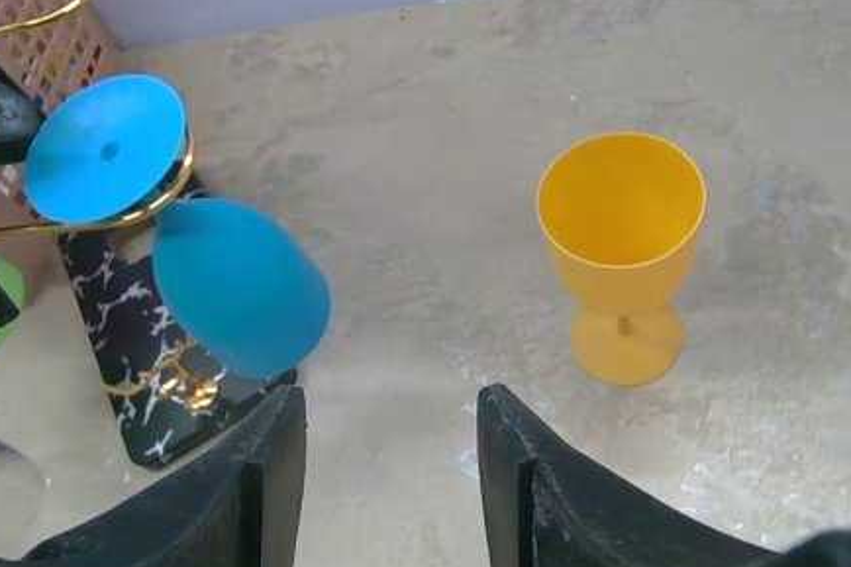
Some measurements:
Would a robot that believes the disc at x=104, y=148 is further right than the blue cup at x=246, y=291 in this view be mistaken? yes
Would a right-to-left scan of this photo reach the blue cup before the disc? yes
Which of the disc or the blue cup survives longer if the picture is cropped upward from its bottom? the disc
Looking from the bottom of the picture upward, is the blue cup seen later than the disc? no
